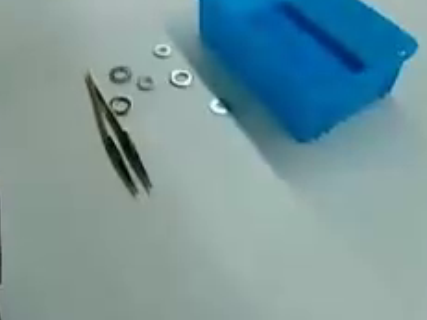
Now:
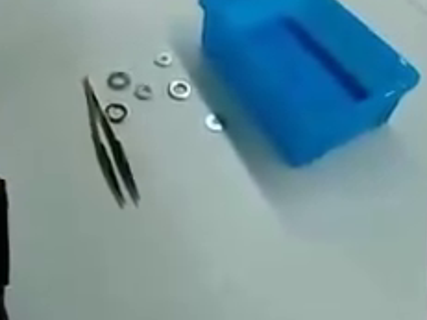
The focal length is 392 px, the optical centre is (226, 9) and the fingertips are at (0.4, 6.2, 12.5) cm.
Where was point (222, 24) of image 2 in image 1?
[219, 11]
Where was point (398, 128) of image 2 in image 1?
[400, 97]
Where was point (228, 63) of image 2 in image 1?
[227, 49]
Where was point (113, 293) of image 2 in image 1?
[130, 284]
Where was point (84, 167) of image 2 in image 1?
[93, 161]
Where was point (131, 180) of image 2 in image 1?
[142, 169]
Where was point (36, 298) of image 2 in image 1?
[39, 298]
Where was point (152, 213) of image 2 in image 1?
[162, 201]
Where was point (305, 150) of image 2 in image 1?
[311, 126]
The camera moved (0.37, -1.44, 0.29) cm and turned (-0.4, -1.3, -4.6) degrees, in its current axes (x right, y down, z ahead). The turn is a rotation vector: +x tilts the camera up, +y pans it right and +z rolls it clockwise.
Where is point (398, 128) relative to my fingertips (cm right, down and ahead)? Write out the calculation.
In image 1: (400, 97)
Lens distortion: too large to triangulate
Estimated depth ~ 30.4 cm
Right of the camera ~ 14.8 cm
Down from the camera ~ 10.2 cm
Offset = (right, down, depth) - fingertips = (14.8, 10.2, 30.4) - (0.4, 6.2, 12.5) = (14.4, 4.0, 17.9) cm
Between the fingers? no
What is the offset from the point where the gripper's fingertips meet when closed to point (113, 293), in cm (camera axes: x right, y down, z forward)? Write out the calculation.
In image 1: (130, 284)
Lens distortion: too large to triangulate
Estimated depth ~ 17.4 cm
Right of the camera ~ -6.4 cm
Down from the camera ~ 16.2 cm
Offset = (right, down, depth) - fingertips = (-6.4, 16.2, 17.4) - (0.4, 6.2, 12.5) = (-6.8, 10.0, 4.9) cm
Between the fingers? no
